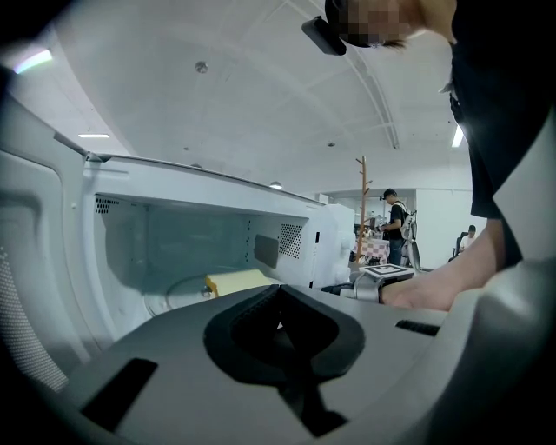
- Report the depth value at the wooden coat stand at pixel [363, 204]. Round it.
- 4 ft.
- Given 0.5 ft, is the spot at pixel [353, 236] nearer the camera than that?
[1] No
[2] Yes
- [1]
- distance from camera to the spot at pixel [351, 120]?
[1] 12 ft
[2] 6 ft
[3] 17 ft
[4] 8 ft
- [4]
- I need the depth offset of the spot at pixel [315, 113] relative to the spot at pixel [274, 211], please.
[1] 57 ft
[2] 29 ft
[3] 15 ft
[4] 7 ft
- [4]
